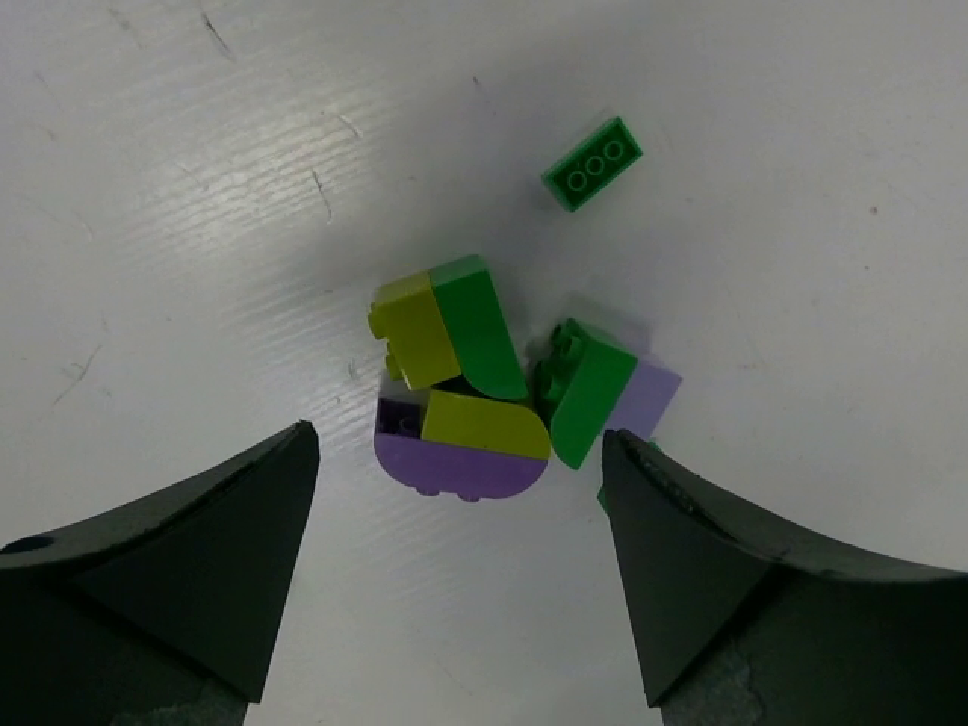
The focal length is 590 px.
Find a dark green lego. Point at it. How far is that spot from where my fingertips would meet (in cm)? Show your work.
Where the fingertips would meet: at (458, 437), depth ≈ 14.9 cm
Dark green lego: at (590, 167), depth ≈ 20.7 cm
Ahead = object depth − fingertip depth = 20.7 − 14.9 = 5.8 cm
Right of the fingertips ≈ 4.4 cm
Down from the fingertips ≈ -8.8 cm
Total distance = √(ahead² + right² + down²) = √(5.8² + 4.4² + (-8.8)²) = 11.4 cm
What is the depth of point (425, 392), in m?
0.233
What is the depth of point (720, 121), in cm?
21.3
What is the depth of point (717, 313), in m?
0.239
